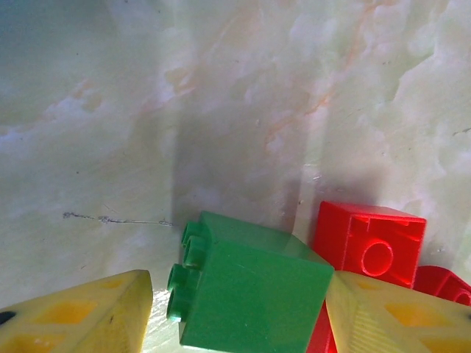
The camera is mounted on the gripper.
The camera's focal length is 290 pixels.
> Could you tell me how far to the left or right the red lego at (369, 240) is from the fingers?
Something like 4.5cm right.
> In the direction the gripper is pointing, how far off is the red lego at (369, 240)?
The red lego at (369, 240) is 0.8cm ahead.
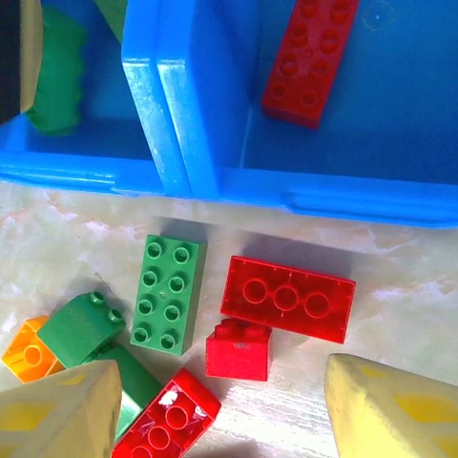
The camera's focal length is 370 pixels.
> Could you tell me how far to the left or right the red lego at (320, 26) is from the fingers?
Something like 5.2cm right.
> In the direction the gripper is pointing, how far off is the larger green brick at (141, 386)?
The larger green brick at (141, 386) is 8.5cm ahead.
